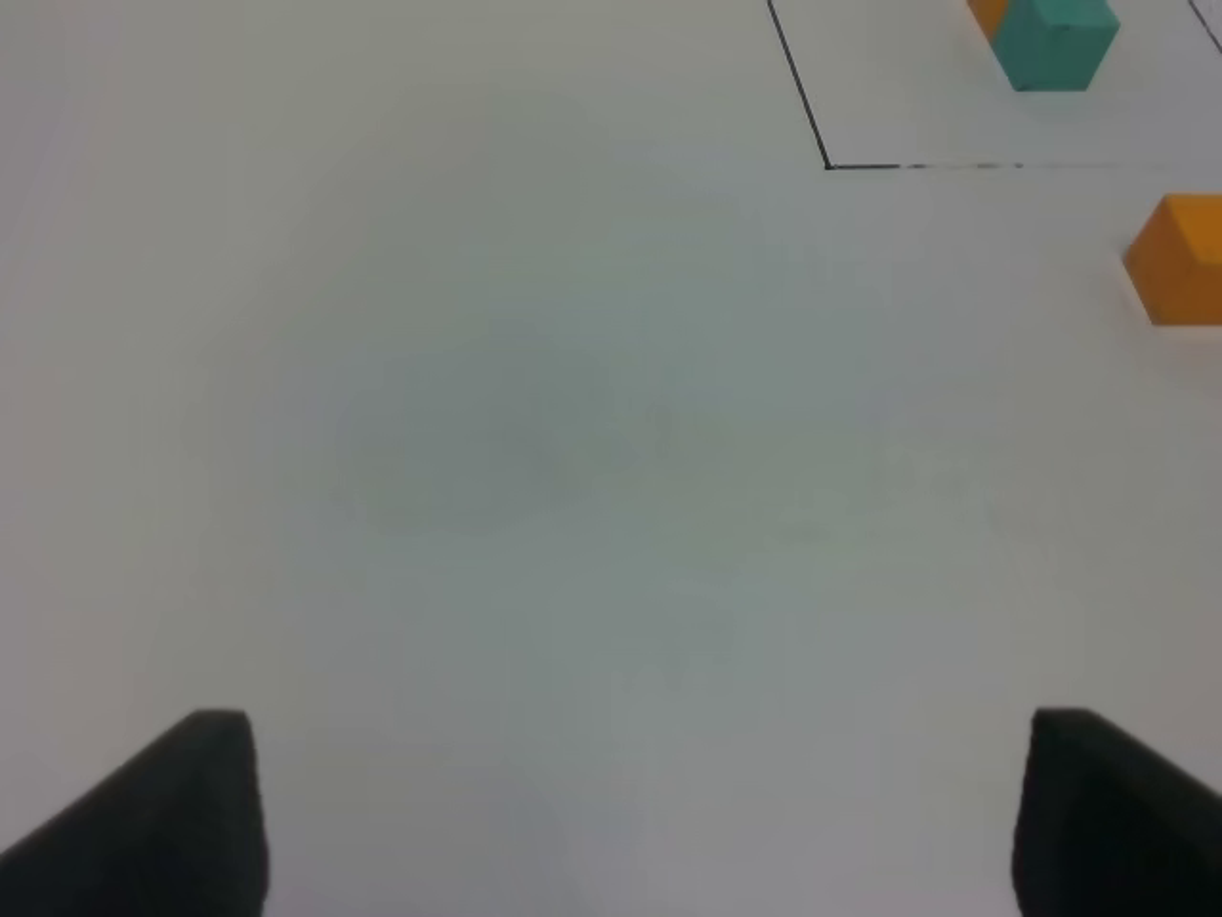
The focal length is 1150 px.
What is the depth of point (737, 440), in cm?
43.5
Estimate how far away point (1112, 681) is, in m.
0.40
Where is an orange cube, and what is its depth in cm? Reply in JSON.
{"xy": [1173, 262], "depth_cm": 48.1}
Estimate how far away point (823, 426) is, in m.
0.44
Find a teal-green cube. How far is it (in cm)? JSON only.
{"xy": [1051, 42], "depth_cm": 55.1}
